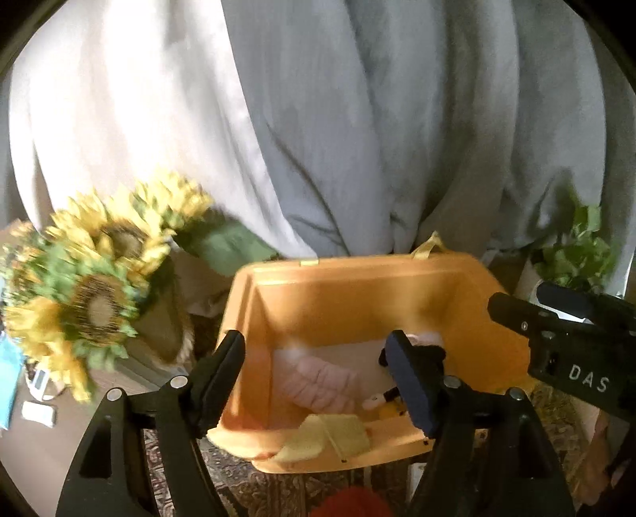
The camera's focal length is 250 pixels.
From where the picture was taken, point (150, 172) is about 0.245 meters away.
The Euclidean distance from point (391, 211) to point (217, 86) measures 0.278 meters.
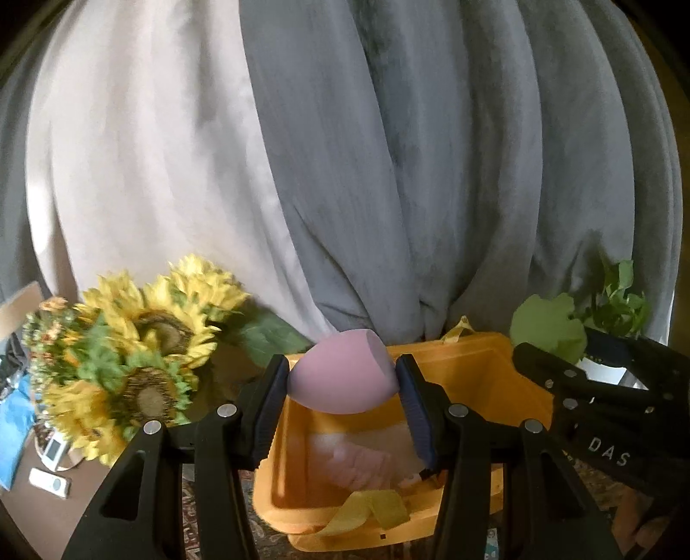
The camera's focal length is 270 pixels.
From where the picture was taken, point (304, 381) is about 0.105 meters away.
The Euclidean distance from point (423, 78) to point (304, 381) measures 0.289 meters.
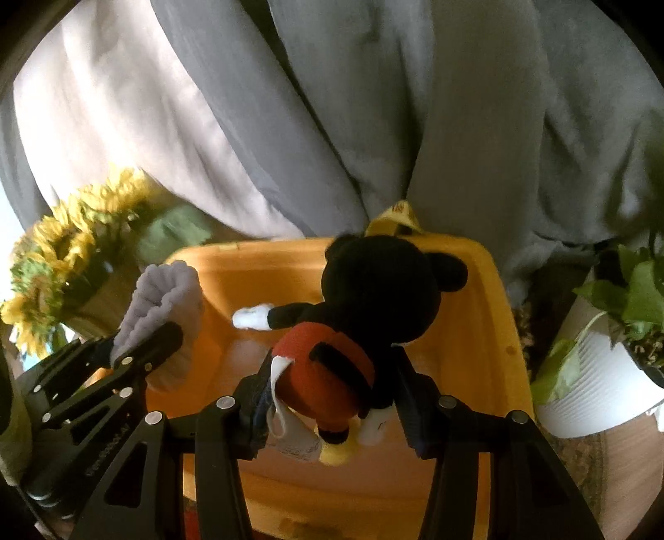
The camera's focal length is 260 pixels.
From where the picture was taken, point (343, 289) is about 0.118 meters away.
The Euclidean distance from point (140, 239) to point (411, 224) measures 0.273 meters.
